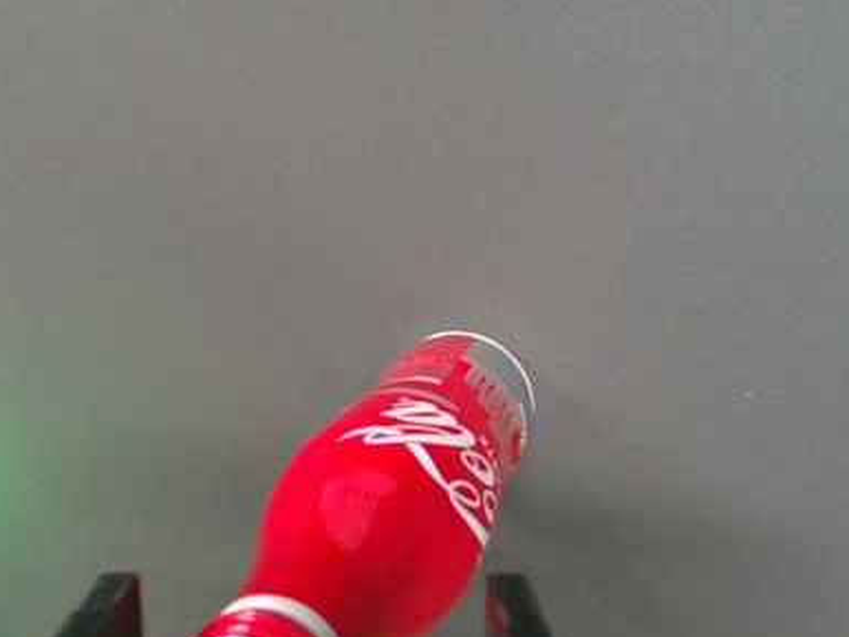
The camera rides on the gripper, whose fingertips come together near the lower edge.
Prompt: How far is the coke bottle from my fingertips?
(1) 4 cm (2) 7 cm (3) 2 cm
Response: 3

